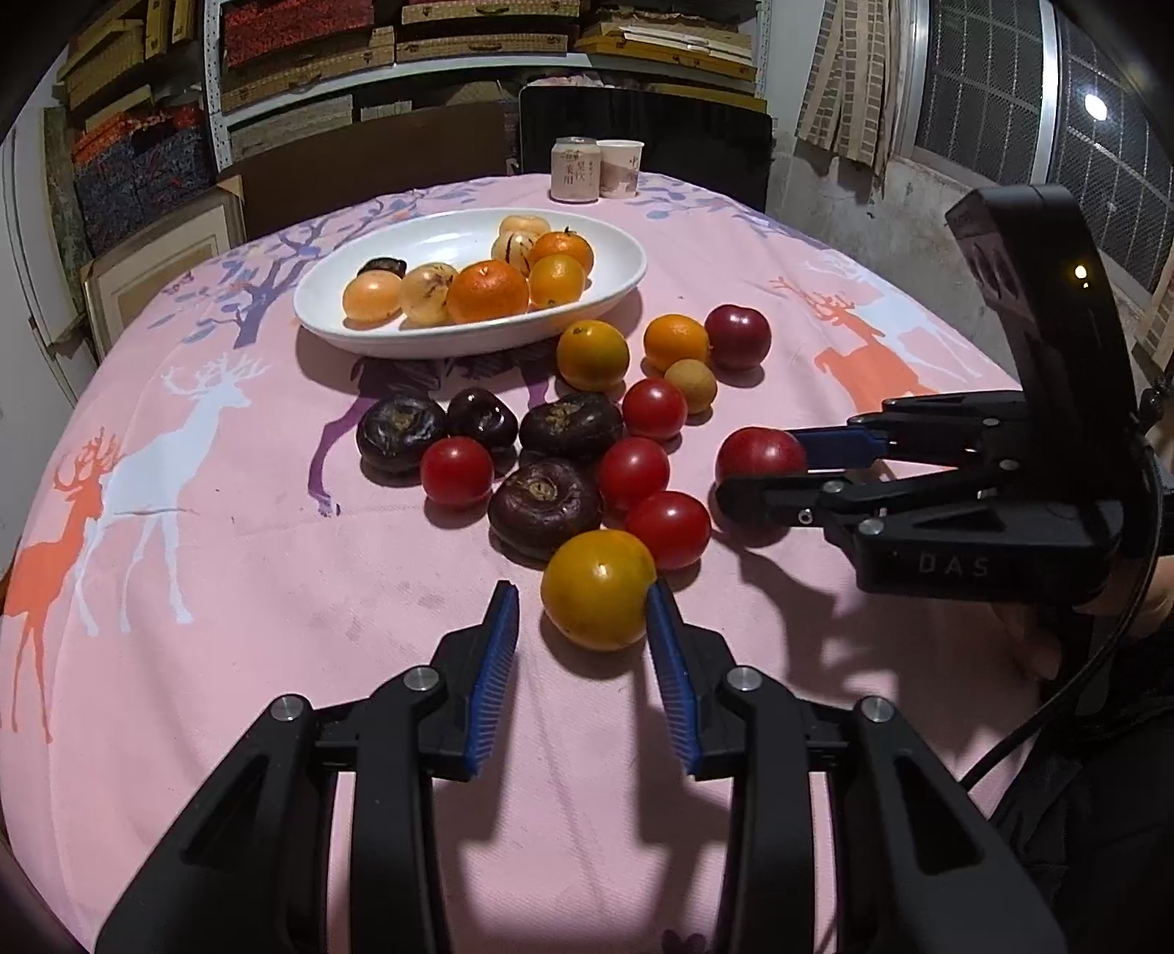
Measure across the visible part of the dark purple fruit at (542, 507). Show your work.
Physical span ≈ 4.0 cm
Edges: (498, 536), (588, 479)
Span in the image = √((588 - 498)² + (536 - 479)²) = 107 px
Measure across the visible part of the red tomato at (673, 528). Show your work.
Physical span ≈ 2.8 cm
Edges: (648, 497), (698, 559)
Span in the image = √((698 - 648)² + (559 - 497)²) = 80 px
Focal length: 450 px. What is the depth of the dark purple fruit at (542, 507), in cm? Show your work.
Depth = focal length × physical span / span in the image = 450 × 4.0 / 107 = 16.8 cm
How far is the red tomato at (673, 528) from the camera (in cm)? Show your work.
Depth = focal length × physical span / span in the image = 450 × 2.8 / 80 = 15.8 cm
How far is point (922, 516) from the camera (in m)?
0.093
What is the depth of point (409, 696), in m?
0.070
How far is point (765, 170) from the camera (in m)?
1.385
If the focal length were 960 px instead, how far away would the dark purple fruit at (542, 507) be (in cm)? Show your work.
Depth = focal length × physical span / span in the image = 960 × 4.0 / 107 = 35.9 cm
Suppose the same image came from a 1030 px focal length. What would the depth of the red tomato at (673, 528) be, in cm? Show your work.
Depth = focal length × physical span / span in the image = 1030 × 2.8 / 80 = 36.0 cm
